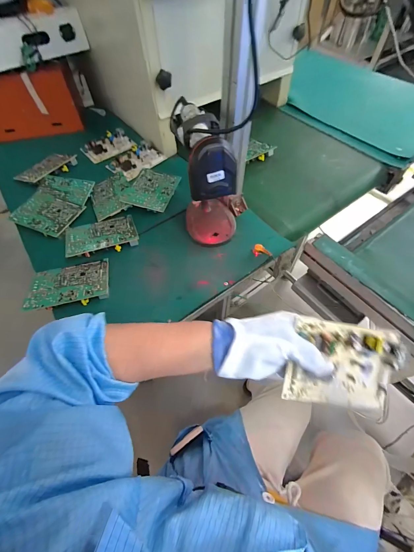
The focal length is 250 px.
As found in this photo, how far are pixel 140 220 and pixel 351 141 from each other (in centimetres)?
63.2

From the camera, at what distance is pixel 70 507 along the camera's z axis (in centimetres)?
15.7

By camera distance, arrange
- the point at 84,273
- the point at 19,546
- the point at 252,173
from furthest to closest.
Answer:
the point at 252,173
the point at 84,273
the point at 19,546

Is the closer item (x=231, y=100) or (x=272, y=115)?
(x=231, y=100)

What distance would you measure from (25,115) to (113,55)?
0.317 meters

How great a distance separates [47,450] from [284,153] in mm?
766

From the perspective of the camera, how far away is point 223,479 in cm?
41.6

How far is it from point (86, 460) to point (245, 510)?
158 millimetres

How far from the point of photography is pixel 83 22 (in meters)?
0.666

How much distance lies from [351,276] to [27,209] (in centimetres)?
68.3

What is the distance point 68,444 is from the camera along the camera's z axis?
0.648 ft

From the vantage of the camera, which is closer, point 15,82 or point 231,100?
point 231,100

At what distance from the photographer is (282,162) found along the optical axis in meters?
0.679

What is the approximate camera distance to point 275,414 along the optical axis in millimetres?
598

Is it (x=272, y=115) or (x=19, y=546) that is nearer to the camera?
(x=19, y=546)

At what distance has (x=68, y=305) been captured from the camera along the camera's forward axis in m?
0.444

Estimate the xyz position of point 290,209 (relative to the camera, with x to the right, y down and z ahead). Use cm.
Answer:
(19.5, -15.7, 59.4)

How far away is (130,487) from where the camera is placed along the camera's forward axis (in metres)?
0.198

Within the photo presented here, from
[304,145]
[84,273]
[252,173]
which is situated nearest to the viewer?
[84,273]

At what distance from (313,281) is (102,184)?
56.6cm

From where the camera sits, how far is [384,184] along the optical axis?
0.689 metres

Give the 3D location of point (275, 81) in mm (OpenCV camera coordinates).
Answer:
(215, -609, 793)

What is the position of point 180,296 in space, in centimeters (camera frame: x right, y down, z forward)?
(-4.9, 3.8, 46.3)
